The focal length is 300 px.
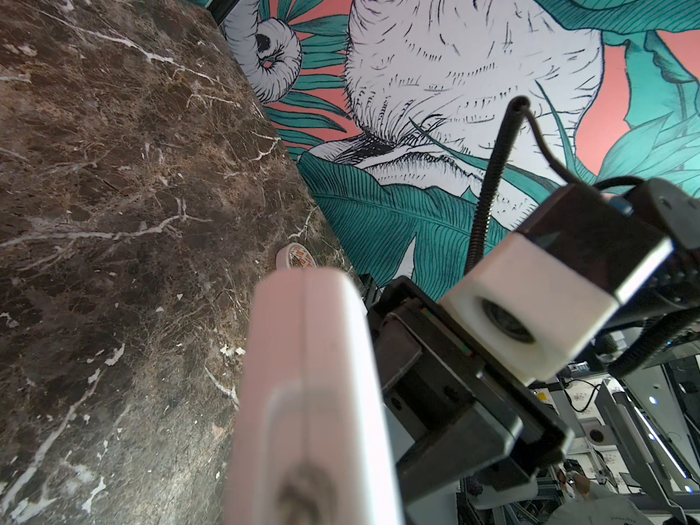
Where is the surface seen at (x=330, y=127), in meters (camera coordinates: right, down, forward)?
(-0.052, -0.316, 0.733)

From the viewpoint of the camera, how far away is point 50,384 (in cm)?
19.8

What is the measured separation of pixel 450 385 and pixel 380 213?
66.4cm

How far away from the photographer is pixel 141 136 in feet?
1.129

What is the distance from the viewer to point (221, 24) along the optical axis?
688 millimetres

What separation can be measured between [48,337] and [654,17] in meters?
0.930

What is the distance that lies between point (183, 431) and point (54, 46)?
0.434m

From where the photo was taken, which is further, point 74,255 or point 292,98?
point 292,98

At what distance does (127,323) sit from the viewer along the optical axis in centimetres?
25.9

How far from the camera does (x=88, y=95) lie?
30.1 centimetres

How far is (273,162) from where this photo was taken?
24.44 inches

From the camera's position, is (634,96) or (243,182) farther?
(634,96)

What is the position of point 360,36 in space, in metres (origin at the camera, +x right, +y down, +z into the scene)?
(0.019, -0.465, 0.651)

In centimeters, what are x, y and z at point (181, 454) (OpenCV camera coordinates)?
(-4.9, 5.2, 8.3)

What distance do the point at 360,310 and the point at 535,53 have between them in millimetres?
745

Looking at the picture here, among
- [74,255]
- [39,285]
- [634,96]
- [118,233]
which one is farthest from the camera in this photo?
[634,96]

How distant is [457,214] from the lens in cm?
74.9

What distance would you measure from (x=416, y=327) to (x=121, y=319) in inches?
10.50

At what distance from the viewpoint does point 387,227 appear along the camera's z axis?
2.613ft

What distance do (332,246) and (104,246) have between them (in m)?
0.498

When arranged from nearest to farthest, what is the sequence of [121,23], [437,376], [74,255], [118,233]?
[437,376] < [74,255] < [118,233] < [121,23]

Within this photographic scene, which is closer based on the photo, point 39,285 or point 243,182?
point 39,285

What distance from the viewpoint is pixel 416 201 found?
75.7 cm
